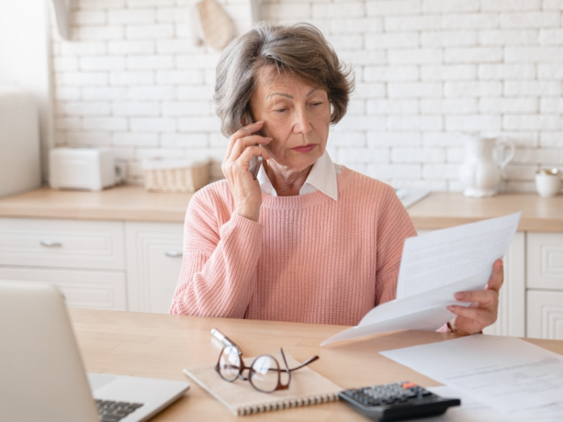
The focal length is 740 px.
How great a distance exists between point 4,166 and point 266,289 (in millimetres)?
1985

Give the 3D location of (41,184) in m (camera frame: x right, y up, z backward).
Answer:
(-1.17, 0.13, -3.65)

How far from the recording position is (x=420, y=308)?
136cm

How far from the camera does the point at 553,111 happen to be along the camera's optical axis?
3015 millimetres

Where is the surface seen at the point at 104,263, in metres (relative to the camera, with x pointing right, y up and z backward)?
(-0.72, -0.22, -3.05)

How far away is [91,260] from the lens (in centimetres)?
306

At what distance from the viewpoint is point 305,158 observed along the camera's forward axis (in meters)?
1.79

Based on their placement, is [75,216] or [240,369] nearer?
[240,369]

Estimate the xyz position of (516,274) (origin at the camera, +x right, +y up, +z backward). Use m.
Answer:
(0.82, -0.22, -2.59)

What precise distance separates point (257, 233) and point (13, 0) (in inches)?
96.5

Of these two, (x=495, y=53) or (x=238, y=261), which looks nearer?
(x=238, y=261)

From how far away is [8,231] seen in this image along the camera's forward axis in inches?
124

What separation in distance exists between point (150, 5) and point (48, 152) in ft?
2.90

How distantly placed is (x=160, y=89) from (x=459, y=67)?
1.37 meters

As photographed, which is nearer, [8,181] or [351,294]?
[351,294]

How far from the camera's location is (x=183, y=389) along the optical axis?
1169 millimetres

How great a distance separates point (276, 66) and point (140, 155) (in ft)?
6.28

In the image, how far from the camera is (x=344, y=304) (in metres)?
1.79

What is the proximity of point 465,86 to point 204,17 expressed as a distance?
3.90 ft

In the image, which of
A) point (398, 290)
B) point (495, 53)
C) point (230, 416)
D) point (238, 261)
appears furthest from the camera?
point (495, 53)

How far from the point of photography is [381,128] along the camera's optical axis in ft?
10.6

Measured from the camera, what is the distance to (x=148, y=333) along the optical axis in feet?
4.94

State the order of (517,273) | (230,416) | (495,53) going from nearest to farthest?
(230,416) → (517,273) → (495,53)
